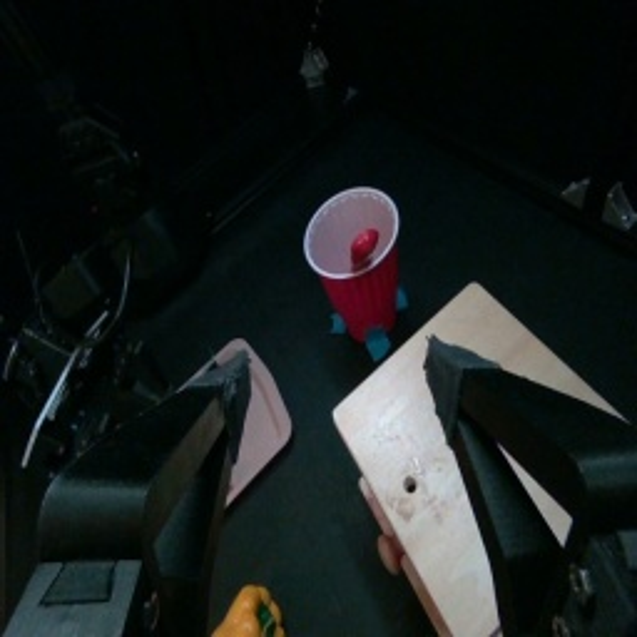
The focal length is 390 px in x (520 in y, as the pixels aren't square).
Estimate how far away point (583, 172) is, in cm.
43.3
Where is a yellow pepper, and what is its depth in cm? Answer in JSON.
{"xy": [252, 610], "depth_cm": 31.3}
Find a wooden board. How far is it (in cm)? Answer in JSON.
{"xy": [389, 426], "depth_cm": 28.3}
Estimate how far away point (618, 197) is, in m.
0.409
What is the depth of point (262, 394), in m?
0.467
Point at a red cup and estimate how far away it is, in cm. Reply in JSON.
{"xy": [364, 294], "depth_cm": 39.4}
